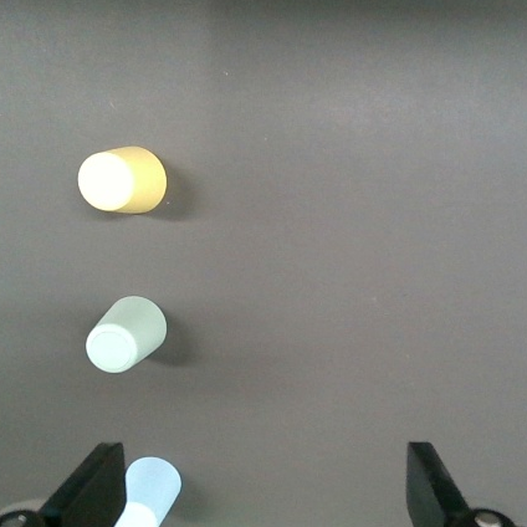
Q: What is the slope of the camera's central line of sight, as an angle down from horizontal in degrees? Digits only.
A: 78
